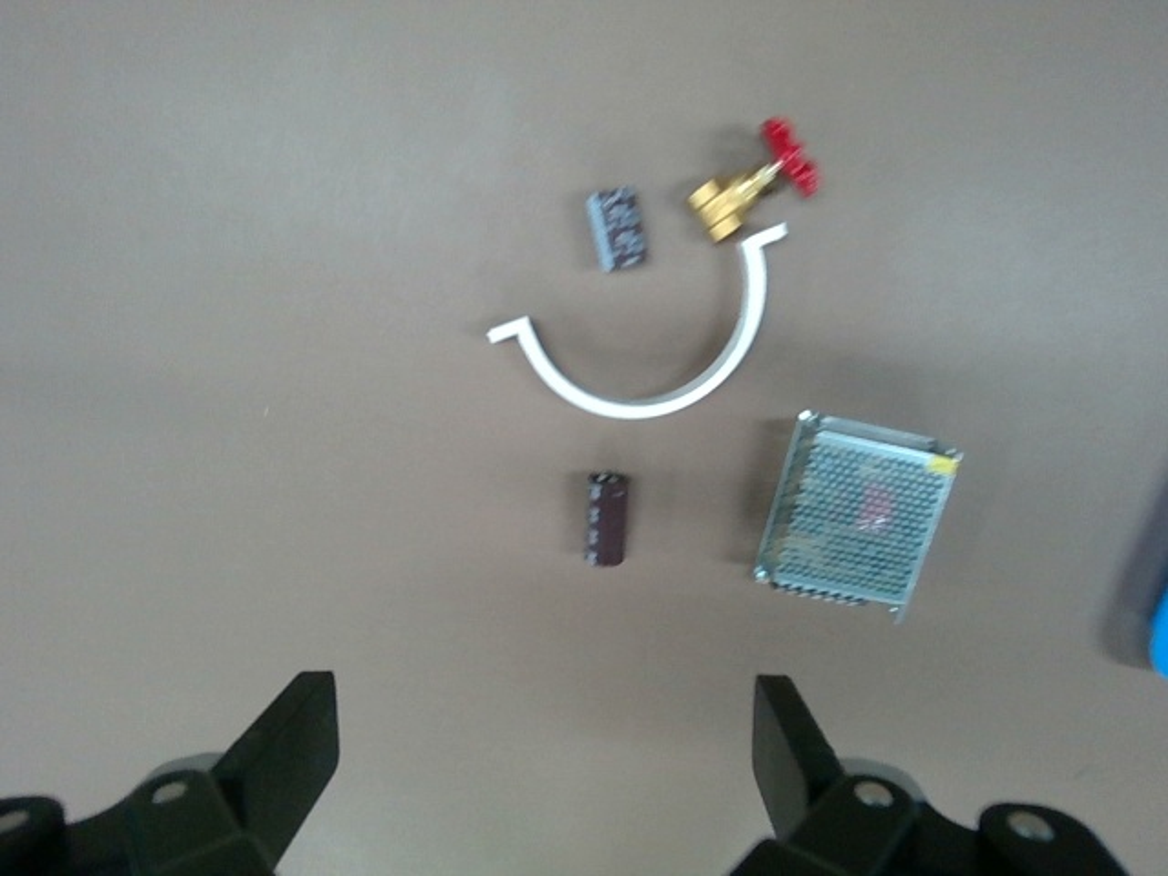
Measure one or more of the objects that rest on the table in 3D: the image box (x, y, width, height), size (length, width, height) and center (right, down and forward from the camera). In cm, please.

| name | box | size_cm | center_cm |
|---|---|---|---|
| brass valve | [688, 119, 130, 124] | [7.1, 4.7, 4.2] | [10.1, -15.9, 43.9] |
| metal mesh power supply | [756, 411, 206, 200] | [12.1, 10.5, 4.1] | [18.6, 5.0, 49.4] |
| dark brown capacitor | [586, 471, 44, 95] | [6.5, 2.8, 2.4] | [1.6, 5.4, 50.2] |

